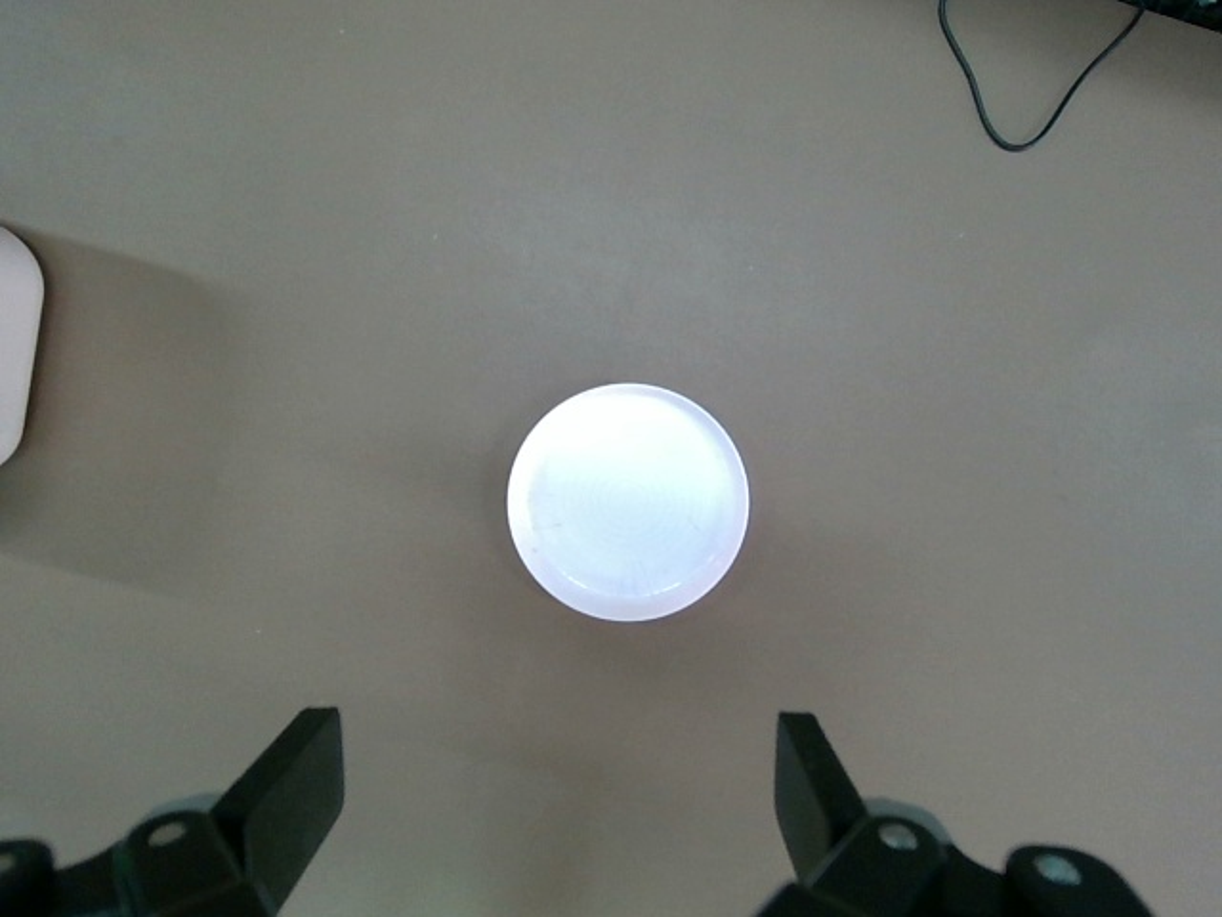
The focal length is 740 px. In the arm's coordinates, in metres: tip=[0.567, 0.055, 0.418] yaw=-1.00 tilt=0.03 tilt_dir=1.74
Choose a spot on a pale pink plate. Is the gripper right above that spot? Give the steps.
Pale pink plate: at (629, 503)
Going straight down, the gripper lands at: (609, 482)
Offset right in the image ≈ 0.015 m
Offset up in the image ≈ -0.018 m
Image right, in the arm's axes = (cos(yaw), sin(yaw)) = (cos(-1.00), sin(-1.00)) = (0.540, -0.841)
Image up, in the arm's axes = (-sin(yaw), cos(yaw)) = (0.841, 0.540)
Move = offset right × image right + offset up × image up = 0.015 × (0.540, -0.841) + (-0.018) × (0.841, 0.540) = (-0.007, -0.022) m
Goal = tip + move = (0.567, 0.055) + (-0.007, -0.022) = (0.560, 0.033) m
Distance to move = √((-0.007)² + (-0.022)²) = 0.023 m
Lined up (within 0.02 m)? 0.023 ≥ 0.02, so no
